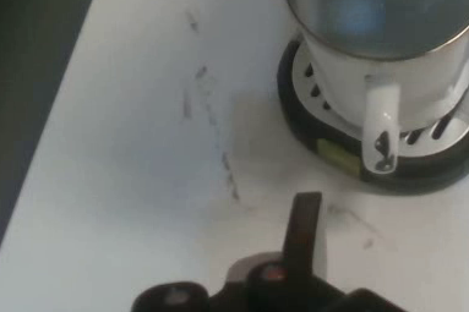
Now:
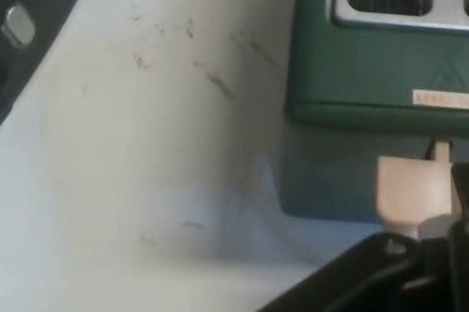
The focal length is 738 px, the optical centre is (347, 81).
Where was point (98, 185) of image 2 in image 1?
out of view
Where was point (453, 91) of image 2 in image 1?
out of view
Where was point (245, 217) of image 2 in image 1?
out of view
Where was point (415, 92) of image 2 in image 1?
out of view
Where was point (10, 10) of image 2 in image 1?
out of view
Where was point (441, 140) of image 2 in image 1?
out of view
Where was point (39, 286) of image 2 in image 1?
out of view
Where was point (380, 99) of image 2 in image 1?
out of view
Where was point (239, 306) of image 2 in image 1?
out of view
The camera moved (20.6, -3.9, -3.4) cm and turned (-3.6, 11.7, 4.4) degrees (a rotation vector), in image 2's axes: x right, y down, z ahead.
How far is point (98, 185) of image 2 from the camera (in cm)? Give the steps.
Match in image 1: out of view, so can't triangulate
Depth ≈ 41.6 cm
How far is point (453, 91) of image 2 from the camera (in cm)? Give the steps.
Match in image 1: out of view, so can't triangulate
Depth ≈ 28.3 cm
